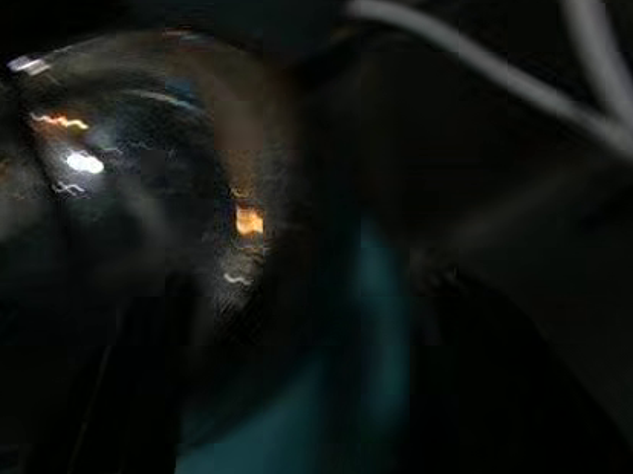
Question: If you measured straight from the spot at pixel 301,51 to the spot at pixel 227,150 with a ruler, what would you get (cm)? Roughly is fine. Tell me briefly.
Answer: Around 14 centimeters, point to point.

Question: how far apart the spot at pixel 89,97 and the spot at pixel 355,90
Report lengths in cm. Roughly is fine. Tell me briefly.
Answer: About 17 centimeters apart.

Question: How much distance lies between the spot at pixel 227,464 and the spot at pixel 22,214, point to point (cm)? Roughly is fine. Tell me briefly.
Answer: approx 10 centimeters

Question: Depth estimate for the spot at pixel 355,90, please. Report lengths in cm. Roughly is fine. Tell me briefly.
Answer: Its depth is about 33 centimeters.

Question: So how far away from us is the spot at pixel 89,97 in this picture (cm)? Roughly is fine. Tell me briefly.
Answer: I'd say 19 centimeters.

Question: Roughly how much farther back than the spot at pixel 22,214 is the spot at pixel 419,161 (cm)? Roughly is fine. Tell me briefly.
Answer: About 19 centimeters.

